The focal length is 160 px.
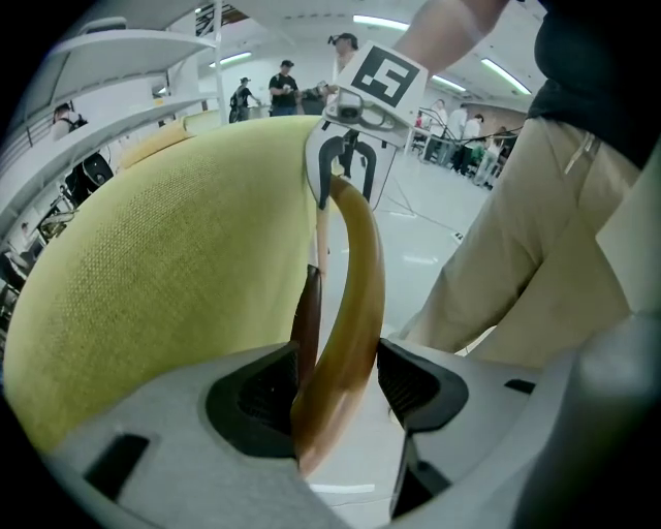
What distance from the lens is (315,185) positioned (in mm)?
187

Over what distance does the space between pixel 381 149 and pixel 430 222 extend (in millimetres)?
1580

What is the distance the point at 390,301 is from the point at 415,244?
0.59 m

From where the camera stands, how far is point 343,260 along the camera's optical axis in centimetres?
104.2

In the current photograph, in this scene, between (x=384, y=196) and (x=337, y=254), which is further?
(x=384, y=196)

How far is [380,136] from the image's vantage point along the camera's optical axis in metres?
0.14

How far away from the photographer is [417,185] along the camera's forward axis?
2.01 m

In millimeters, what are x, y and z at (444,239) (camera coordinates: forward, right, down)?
(1270, 1006, -235)

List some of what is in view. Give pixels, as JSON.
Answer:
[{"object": "table", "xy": [176, 258]}, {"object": "top rail", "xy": [355, 270]}]

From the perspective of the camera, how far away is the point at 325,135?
15.2 centimetres

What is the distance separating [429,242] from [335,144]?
1.33 m

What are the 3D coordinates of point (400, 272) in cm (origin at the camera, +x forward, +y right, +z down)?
(103.6, 44.6, 5.4)

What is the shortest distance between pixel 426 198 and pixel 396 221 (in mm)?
808

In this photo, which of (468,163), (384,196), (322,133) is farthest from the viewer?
(468,163)

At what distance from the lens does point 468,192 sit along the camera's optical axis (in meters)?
2.15

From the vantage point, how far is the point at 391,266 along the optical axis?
1.07 metres

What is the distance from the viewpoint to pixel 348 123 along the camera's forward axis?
5.55 inches

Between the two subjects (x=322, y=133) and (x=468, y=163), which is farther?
(x=468, y=163)
